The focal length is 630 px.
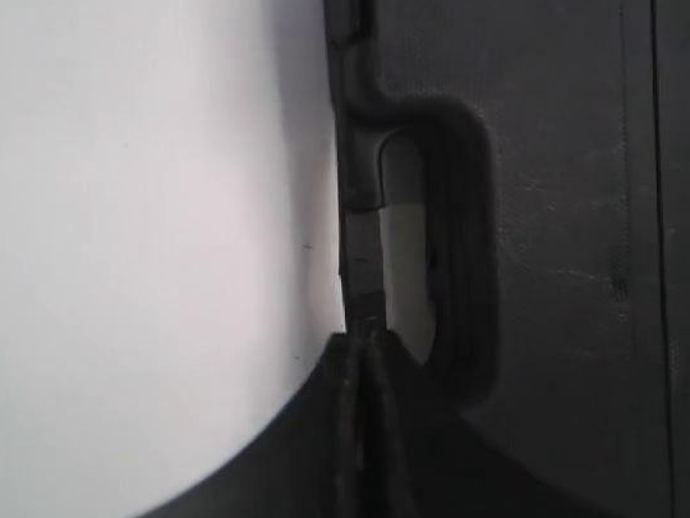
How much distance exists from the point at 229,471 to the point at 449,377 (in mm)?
175

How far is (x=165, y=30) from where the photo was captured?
25.2cm

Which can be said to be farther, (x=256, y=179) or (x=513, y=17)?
(x=256, y=179)

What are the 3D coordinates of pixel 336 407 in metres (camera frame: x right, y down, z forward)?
(-0.001, 0.020, 0.087)

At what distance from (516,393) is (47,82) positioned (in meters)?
0.212

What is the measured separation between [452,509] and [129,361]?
221 millimetres

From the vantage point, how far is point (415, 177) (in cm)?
26.6

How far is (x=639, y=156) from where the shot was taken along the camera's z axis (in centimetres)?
23.0

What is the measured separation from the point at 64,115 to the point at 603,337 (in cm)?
22.1

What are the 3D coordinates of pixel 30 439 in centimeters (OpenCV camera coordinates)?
(-12.3, 7.0, 25.4)

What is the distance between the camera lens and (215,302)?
26.3 cm

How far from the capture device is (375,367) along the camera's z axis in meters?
0.100

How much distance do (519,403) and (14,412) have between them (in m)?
0.193

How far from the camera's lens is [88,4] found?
0.246 meters

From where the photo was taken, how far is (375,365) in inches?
3.98

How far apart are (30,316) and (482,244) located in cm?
17.5

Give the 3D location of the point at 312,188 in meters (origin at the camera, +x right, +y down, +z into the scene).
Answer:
(-0.014, -0.030, 0.267)

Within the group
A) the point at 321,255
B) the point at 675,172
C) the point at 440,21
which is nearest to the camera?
the point at 440,21

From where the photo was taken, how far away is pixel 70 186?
0.818 ft

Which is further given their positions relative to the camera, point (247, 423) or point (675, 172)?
point (247, 423)

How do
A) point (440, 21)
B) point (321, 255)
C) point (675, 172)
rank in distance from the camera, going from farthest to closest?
point (321, 255) → point (675, 172) → point (440, 21)

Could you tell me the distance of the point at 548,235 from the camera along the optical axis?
0.224 metres

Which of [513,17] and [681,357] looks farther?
[681,357]
